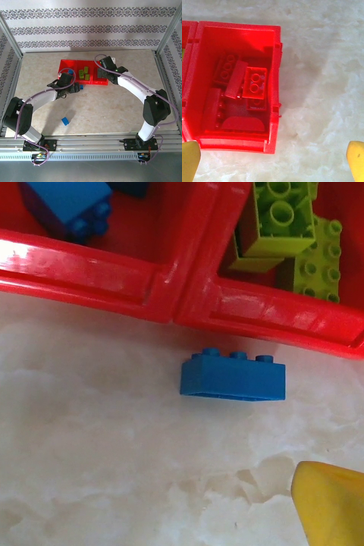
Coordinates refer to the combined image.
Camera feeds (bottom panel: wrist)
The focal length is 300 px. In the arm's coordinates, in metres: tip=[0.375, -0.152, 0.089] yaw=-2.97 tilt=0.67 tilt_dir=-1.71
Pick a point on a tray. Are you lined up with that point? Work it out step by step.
Tray: pixel (55, 262)
Going straight down, the gripper lands at: (111, 451)
Error right in the image ≈ -0.034 m
Error up in the image ≈ 0.086 m
Image right, in the arm's axes = (cos(yaw), sin(yaw)) = (cos(-2.97), sin(-2.97)) = (-0.985, -0.171)
Image up, in the arm's axes = (-sin(yaw), cos(yaw)) = (0.171, -0.985)
Move = error right * image right + error up * image up = -0.034 * (-0.985, -0.171) + 0.086 * (0.171, -0.985) = (0.048, -0.079) m
Target = tip + move = (0.375, -0.152) + (0.048, -0.079) = (0.423, -0.231) m
Length of the move = sqrt(0.048^2 + (-0.079)^2) = 0.092 m
Lined up (within 0.02 m)? 0.092 >= 0.02, so no
